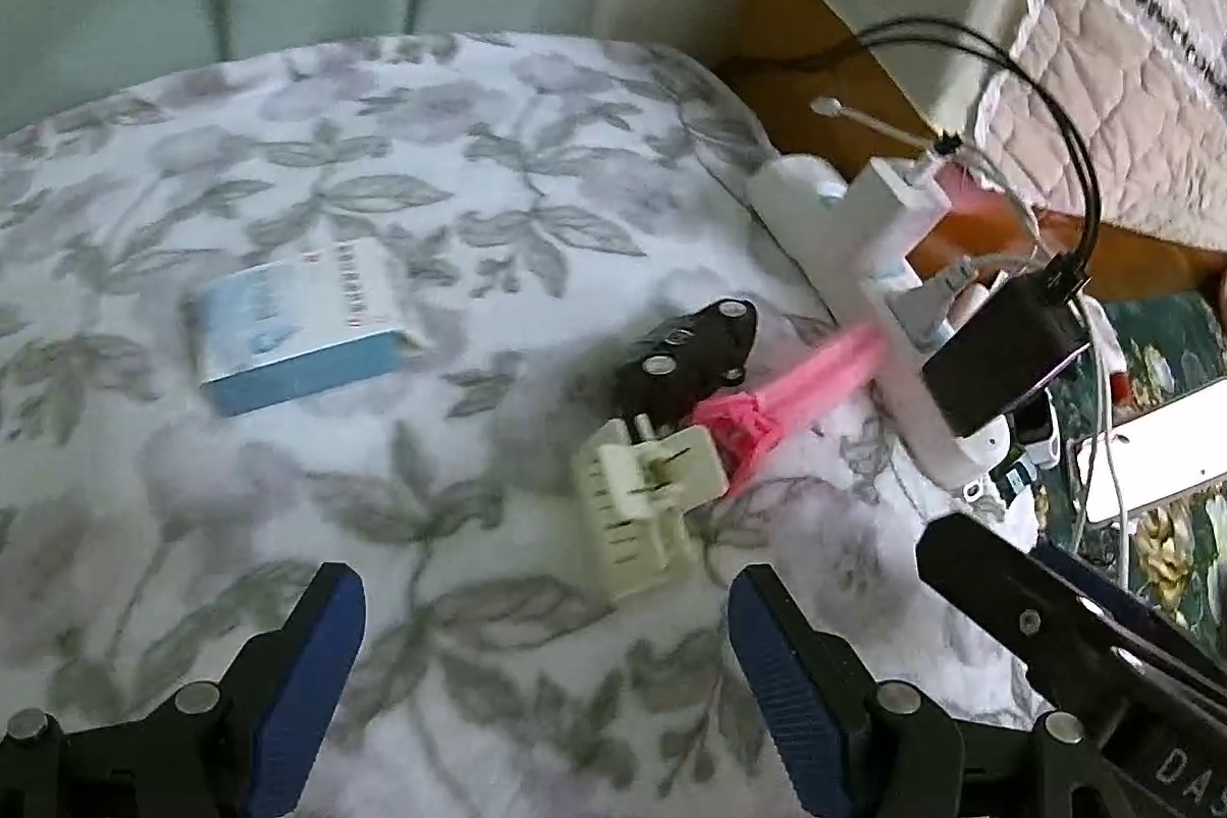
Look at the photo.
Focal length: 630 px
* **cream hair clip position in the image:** column 643, row 506
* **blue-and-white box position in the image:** column 302, row 338
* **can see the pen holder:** no
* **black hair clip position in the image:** column 684, row 359
